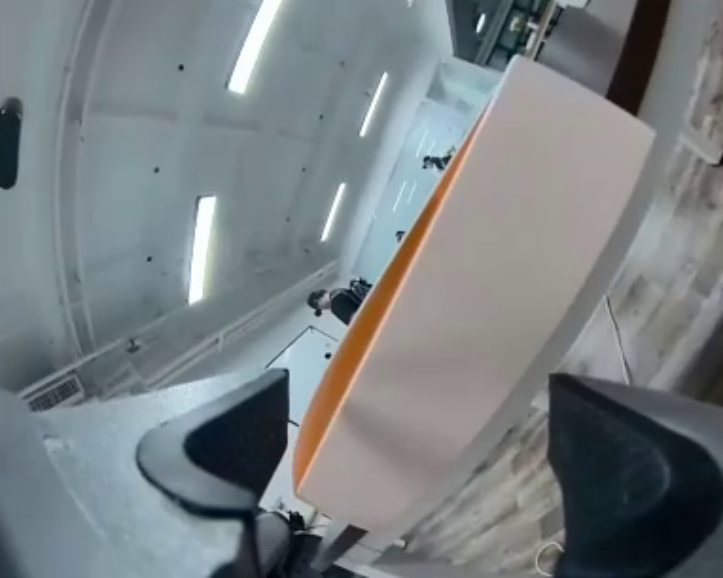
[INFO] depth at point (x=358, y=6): 3.43 m
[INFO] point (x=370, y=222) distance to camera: 6.08 m
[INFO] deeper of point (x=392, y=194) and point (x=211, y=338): point (x=392, y=194)
